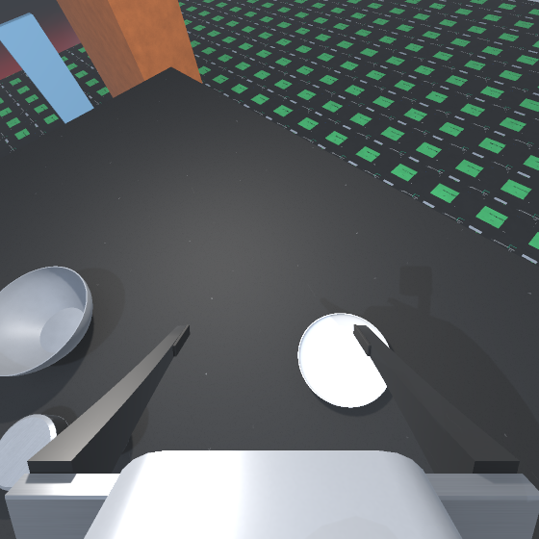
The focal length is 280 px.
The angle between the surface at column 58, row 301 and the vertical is 47°.
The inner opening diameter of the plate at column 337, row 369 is 129 mm.
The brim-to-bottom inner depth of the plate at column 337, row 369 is 10 mm.
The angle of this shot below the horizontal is 60°.
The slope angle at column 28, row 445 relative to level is 0°.
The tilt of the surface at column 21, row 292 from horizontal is 64°.
